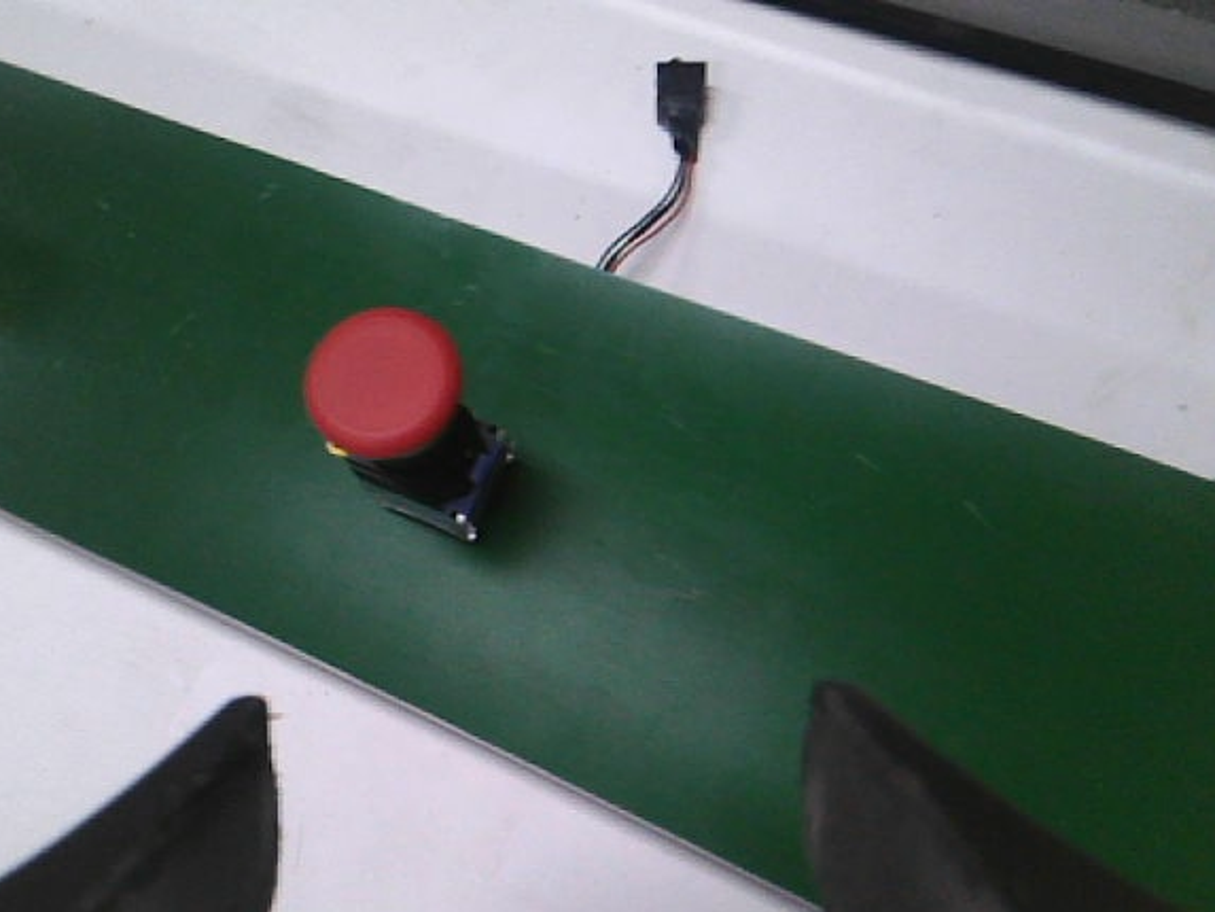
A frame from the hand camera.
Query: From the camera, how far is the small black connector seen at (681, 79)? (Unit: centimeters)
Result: I'd say 41.4 cm.
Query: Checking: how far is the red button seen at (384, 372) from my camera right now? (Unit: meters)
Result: The depth is 0.233 m.
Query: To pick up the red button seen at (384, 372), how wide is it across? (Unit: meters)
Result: Around 0.035 m, I'd say.
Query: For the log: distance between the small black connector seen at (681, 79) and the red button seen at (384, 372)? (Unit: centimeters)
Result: My estimate is 24.4 cm.
